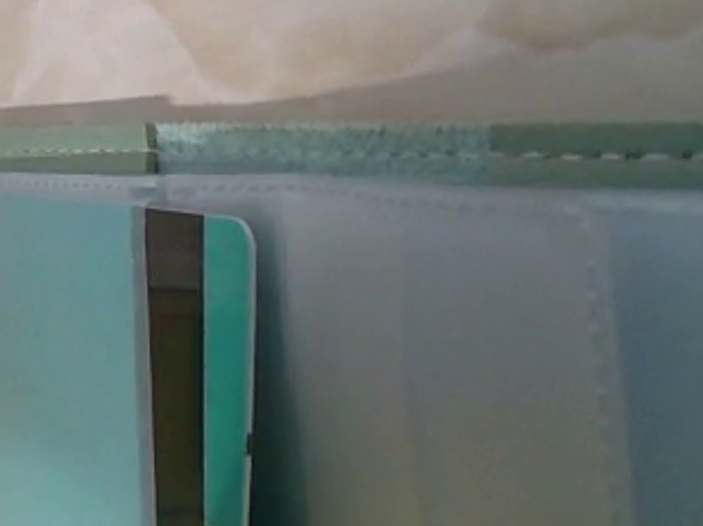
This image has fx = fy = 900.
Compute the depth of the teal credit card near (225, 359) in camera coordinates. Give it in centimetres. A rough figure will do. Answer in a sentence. The teal credit card near (225, 359) appears at a camera distance of 9 centimetres.
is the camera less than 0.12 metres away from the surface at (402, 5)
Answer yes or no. yes
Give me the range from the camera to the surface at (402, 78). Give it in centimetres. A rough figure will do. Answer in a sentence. The camera sees the surface at (402, 78) at a depth of 8 centimetres.
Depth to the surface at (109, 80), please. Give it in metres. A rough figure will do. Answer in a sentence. Measured from the camera, the surface at (109, 80) is 0.11 metres away.
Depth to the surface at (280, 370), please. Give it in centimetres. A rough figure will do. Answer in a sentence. From the lens, the surface at (280, 370) is about 9 centimetres away.
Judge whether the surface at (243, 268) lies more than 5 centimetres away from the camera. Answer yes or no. yes
